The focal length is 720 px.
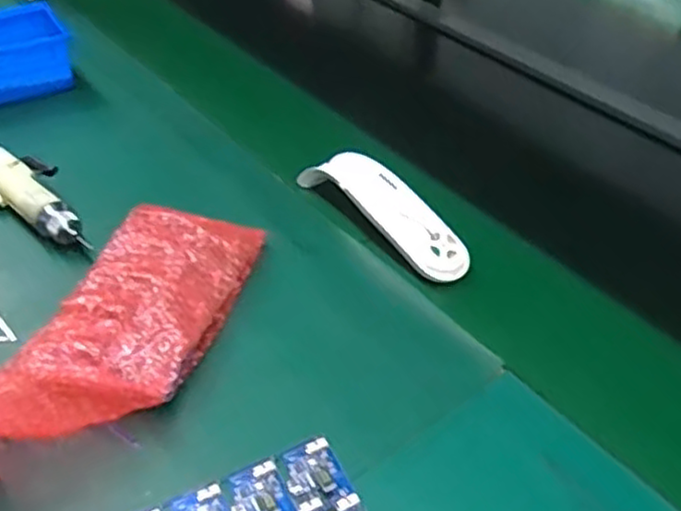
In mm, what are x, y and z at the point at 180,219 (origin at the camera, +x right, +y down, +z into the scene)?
(-141, -32, 626)

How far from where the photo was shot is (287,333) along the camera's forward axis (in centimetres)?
56.9

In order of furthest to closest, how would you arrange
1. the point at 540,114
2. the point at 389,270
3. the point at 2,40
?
the point at 540,114 > the point at 2,40 > the point at 389,270

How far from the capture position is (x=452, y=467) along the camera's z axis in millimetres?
488

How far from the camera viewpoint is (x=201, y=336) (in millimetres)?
551

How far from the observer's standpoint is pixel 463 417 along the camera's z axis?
51.7 cm

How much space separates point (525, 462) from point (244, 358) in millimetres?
216

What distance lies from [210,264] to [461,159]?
208.5cm

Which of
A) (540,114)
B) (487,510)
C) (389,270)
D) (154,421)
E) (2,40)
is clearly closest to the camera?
(487,510)

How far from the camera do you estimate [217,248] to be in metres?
0.607

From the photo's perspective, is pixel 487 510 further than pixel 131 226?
No

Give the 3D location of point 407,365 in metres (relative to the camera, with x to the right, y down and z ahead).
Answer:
(0.051, 0.084, 0.550)

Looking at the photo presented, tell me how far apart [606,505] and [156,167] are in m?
0.606

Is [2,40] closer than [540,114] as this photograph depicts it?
Yes

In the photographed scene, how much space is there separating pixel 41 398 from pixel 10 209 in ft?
0.888

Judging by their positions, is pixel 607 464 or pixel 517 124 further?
pixel 517 124

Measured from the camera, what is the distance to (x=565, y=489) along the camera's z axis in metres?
0.478

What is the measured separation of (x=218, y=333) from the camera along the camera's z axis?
1.856 ft

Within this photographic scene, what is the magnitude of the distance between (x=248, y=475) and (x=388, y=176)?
317 millimetres

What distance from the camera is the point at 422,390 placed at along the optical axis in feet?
1.754

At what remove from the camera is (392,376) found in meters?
0.544

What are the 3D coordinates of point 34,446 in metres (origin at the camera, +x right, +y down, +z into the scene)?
(-0.211, 0.132, 0.494)

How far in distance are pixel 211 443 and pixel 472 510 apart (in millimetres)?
180
